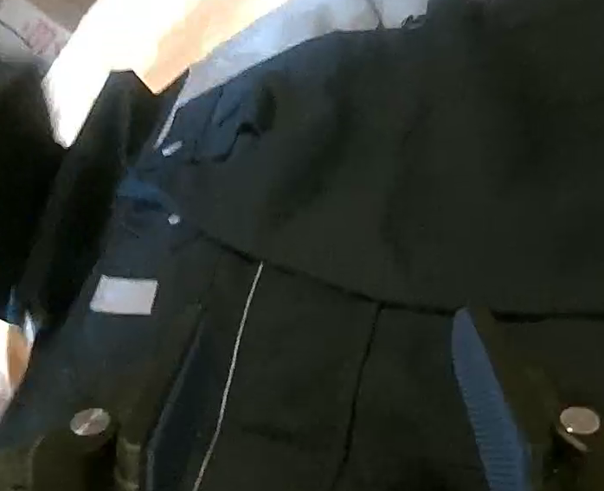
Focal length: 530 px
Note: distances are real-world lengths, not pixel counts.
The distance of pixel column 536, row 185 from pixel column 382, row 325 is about 77 millimetres.
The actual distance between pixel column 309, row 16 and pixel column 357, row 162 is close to 170 millimetres.
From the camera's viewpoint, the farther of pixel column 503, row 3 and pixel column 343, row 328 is pixel column 503, row 3.
